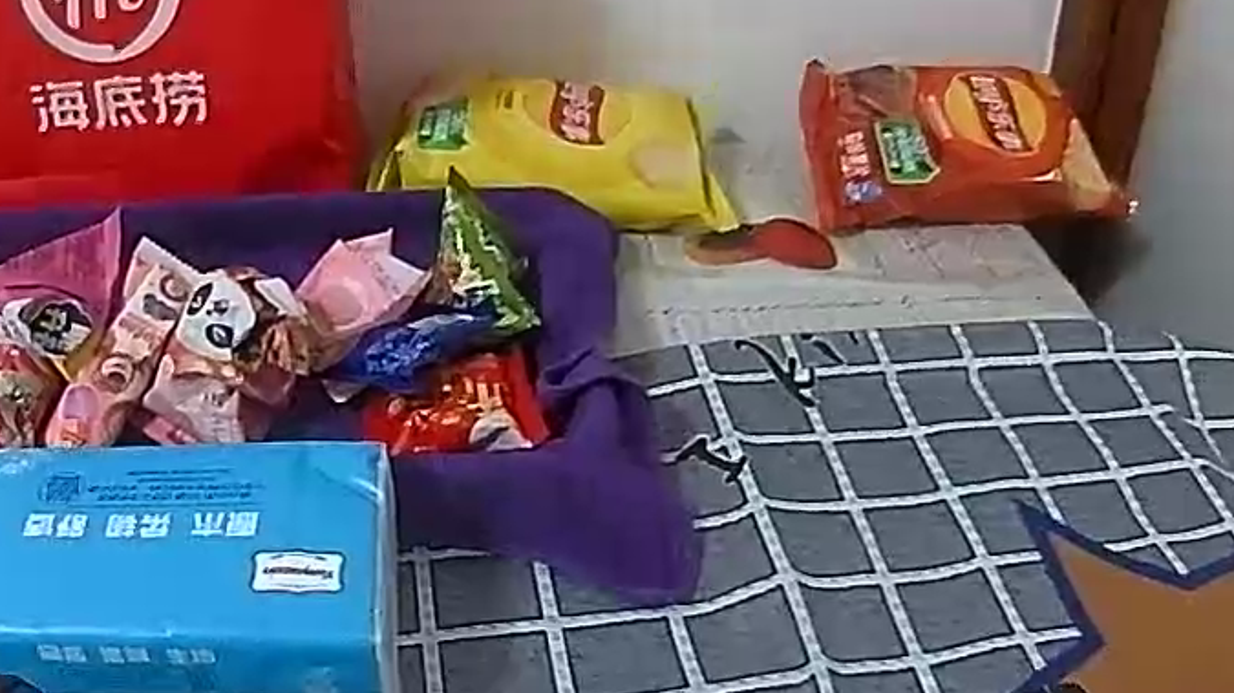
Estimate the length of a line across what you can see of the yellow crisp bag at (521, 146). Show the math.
True size ≈ 16.5 cm
Edges: (398, 134), (708, 165)
Size in the image = √((708 - 398)² + (165 - 134)²) = 312 px
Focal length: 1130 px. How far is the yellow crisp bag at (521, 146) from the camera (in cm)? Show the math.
Depth = focal length · true size / size in the image = 1130 · 16.5 / 312 = 59.8 cm
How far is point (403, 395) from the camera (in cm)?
44.9
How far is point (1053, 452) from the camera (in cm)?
45.0
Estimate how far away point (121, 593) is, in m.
0.317
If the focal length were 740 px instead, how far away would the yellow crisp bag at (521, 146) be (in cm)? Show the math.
Depth = focal length · true size / size in the image = 740 · 16.5 / 312 = 39.1 cm
